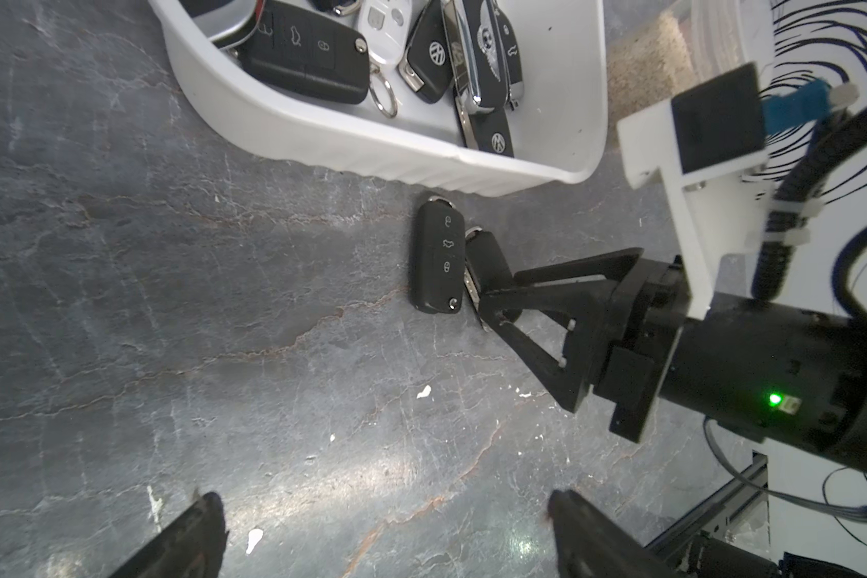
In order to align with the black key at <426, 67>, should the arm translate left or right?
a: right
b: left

a

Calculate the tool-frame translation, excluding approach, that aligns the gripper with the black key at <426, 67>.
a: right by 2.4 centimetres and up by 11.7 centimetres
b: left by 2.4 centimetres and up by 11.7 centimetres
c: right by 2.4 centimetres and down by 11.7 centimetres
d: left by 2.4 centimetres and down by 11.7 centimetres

a

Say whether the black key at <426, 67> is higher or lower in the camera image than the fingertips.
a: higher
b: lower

a

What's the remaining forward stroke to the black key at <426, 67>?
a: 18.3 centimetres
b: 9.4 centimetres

a

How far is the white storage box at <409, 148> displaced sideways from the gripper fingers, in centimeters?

right by 0.9 centimetres

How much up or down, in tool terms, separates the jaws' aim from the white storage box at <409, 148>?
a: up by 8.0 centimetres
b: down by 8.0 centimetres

a

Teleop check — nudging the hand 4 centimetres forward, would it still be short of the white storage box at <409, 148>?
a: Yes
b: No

a

